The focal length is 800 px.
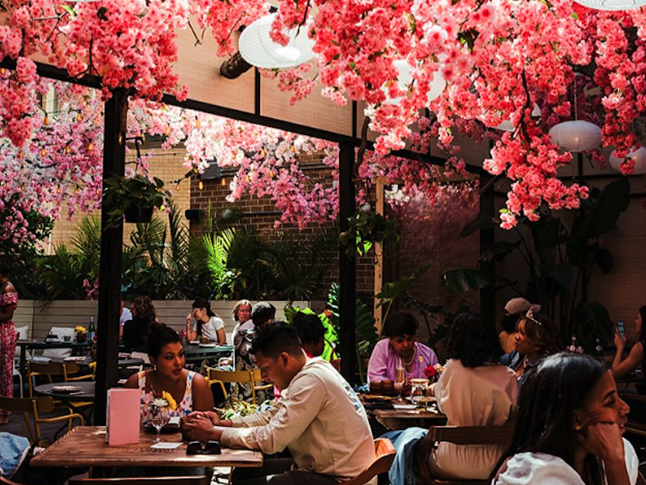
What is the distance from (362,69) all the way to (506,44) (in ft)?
4.14

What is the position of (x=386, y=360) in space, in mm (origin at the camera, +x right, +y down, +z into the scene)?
(477, 885, 6029)

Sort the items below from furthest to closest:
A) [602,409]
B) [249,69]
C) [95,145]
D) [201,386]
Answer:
[95,145]
[249,69]
[201,386]
[602,409]

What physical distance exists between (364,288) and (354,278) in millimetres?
3175

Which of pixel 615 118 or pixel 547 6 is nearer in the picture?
pixel 547 6

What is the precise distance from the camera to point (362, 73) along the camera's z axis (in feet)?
14.6

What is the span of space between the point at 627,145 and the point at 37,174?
33.4 ft

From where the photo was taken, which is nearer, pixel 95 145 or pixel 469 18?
pixel 469 18

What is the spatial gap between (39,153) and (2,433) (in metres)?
11.0

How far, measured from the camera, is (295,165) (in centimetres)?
1245

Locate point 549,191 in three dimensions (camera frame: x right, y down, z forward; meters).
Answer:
(1.76, -0.40, 6.23)

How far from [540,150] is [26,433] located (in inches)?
220

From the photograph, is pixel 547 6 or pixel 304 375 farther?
pixel 547 6

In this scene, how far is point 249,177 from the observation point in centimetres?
1201

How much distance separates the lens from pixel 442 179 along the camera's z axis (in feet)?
31.6

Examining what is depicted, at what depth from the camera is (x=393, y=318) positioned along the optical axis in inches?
231

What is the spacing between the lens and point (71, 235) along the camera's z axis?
17137 mm

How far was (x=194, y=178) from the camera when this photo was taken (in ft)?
47.0

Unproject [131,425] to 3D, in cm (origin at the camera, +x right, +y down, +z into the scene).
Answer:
(-86, 82, 360)

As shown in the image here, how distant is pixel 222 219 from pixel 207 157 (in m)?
2.60

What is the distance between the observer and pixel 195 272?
1250cm

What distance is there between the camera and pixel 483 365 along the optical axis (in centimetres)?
414

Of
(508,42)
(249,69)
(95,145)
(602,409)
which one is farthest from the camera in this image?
(95,145)
